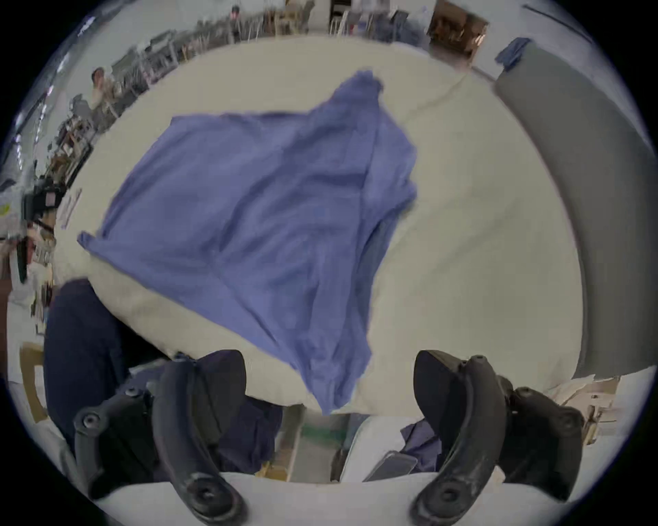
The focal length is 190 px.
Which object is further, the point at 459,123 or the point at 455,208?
the point at 459,123

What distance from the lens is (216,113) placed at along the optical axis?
29.9cm

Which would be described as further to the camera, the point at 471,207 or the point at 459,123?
the point at 459,123

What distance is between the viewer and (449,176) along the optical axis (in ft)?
0.877

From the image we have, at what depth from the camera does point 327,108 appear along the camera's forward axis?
296 millimetres

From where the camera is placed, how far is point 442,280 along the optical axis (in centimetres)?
25.9

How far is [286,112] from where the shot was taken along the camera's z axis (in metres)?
0.287

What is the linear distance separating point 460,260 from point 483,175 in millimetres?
185

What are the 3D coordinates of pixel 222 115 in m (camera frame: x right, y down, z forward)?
(-0.220, -0.307, 0.287)

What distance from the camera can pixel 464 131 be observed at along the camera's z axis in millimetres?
309

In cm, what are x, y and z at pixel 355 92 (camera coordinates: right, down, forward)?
(6.0, -38.3, 32.3)

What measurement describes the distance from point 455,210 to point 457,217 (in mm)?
12

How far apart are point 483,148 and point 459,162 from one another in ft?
0.448

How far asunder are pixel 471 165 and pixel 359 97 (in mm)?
271

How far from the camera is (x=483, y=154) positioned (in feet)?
0.947

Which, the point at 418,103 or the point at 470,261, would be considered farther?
the point at 418,103

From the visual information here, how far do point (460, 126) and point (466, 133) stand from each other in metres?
0.024

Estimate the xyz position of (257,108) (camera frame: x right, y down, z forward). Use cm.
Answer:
(-14.5, -31.7, 29.8)

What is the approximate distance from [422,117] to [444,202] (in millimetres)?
220

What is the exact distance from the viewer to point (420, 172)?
274 mm

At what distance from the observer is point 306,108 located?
296 millimetres
